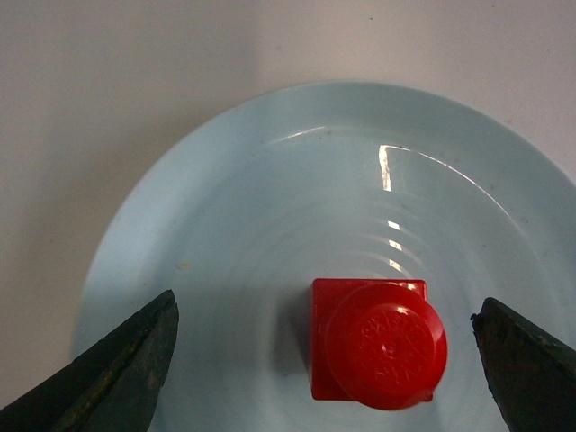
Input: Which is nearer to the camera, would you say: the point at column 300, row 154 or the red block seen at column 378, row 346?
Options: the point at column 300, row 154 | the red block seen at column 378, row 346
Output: the red block seen at column 378, row 346
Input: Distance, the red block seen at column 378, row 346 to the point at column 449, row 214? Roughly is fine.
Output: 3 in.
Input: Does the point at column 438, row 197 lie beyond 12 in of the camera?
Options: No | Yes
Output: No
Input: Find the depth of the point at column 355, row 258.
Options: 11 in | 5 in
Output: 5 in
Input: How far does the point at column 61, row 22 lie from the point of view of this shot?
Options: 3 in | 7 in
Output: 7 in
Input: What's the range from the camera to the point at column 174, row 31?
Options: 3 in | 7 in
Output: 7 in
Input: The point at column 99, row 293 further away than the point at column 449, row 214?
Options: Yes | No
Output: No
